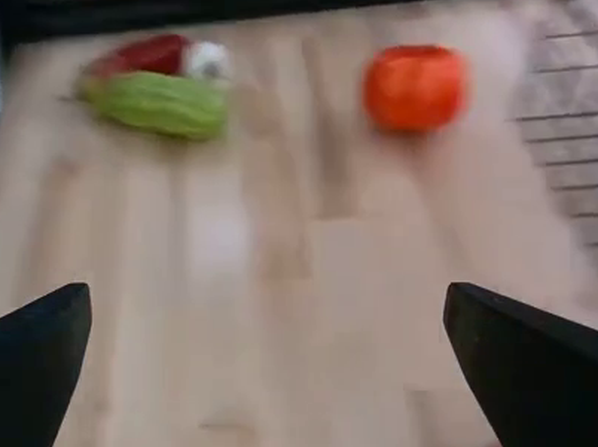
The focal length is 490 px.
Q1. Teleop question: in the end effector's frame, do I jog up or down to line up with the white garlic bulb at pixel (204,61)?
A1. up

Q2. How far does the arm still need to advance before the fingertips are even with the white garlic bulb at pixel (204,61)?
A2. 13.7 in

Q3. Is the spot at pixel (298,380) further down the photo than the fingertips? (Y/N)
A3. Y

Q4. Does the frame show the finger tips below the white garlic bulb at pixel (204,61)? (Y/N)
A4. Y

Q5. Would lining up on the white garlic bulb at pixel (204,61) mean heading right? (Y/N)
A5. N

